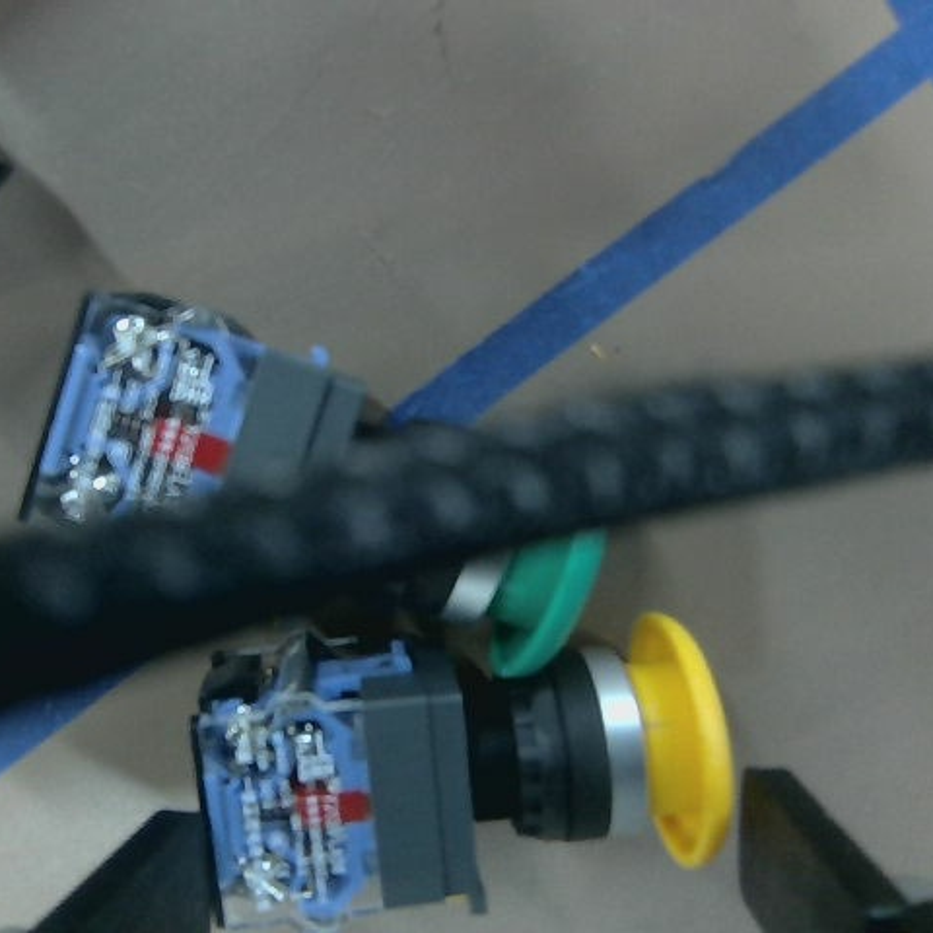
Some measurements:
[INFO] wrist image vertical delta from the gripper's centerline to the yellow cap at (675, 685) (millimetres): up by 28
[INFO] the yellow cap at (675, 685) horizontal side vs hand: right
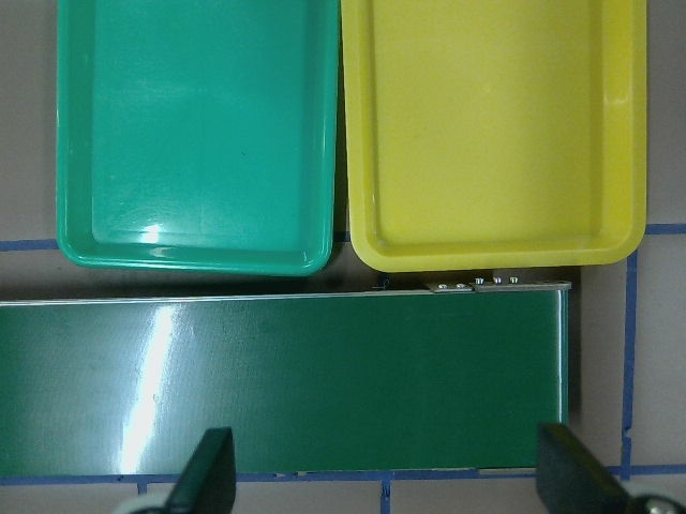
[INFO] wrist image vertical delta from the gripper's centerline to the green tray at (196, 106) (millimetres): up by 171
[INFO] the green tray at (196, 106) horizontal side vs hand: left
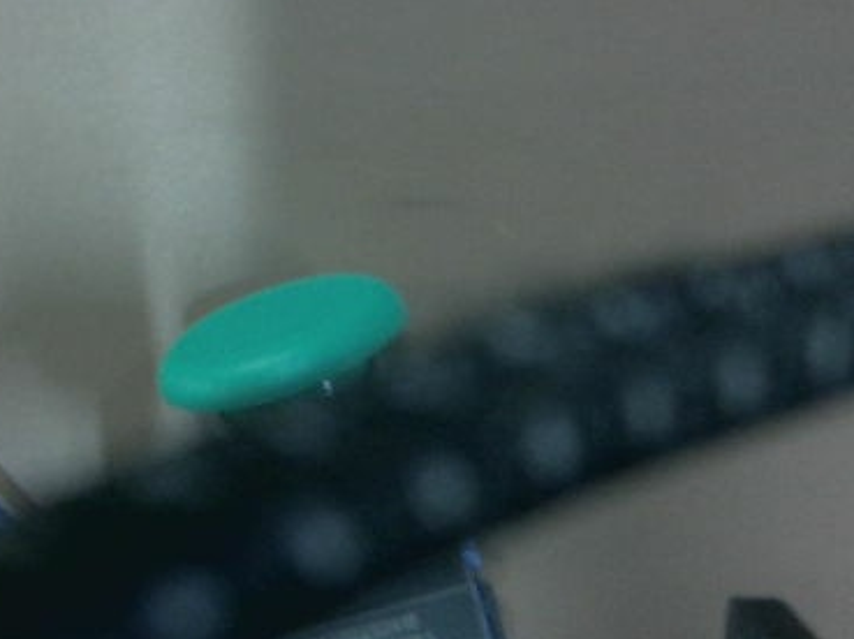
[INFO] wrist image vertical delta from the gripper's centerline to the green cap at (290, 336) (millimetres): up by 44
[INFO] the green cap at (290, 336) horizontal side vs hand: left
